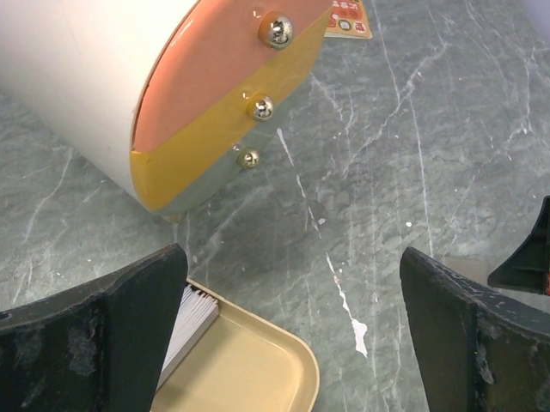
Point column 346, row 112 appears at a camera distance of 0.502 metres.
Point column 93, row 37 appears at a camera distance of 0.197 metres.
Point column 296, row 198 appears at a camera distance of 0.431 metres.
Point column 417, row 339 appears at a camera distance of 0.121 metres.
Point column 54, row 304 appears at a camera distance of 0.092 metres.
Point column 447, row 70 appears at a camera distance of 0.583 metres.
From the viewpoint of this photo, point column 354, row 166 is 0.466 metres away.
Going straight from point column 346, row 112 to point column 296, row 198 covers 0.158 metres.
